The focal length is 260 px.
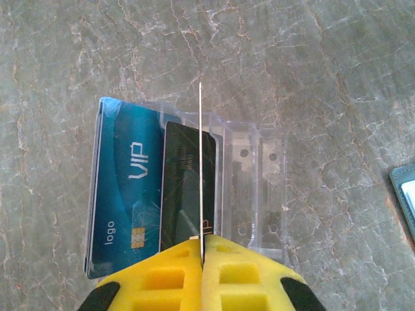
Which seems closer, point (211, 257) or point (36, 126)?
point (211, 257)

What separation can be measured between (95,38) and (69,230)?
8.17 inches

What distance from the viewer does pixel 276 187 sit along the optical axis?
22.2 cm

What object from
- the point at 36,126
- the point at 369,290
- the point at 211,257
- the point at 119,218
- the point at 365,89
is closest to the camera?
the point at 211,257

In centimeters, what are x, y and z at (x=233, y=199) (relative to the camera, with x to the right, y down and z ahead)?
(2.6, 3.9, 22.6)

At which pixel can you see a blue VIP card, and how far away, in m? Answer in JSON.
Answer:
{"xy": [126, 187], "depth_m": 0.138}

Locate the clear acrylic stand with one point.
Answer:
(260, 187)

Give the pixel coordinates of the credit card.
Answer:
(200, 162)

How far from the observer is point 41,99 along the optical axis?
0.927 feet

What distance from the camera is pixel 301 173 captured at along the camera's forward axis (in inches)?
8.65

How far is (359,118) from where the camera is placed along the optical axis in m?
0.217

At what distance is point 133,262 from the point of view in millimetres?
139

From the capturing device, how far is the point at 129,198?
0.140 metres

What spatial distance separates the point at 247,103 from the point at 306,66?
0.063 m

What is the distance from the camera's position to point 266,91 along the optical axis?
0.772 feet

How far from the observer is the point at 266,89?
0.235m

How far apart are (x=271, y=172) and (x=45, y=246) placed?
0.776 feet

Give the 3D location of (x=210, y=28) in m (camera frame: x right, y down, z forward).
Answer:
(0.007, -0.128, 0.254)

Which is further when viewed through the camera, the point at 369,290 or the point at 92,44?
the point at 92,44

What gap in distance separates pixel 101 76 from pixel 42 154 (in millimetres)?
106

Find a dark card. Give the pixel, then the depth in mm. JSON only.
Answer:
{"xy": [182, 187], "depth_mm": 153}
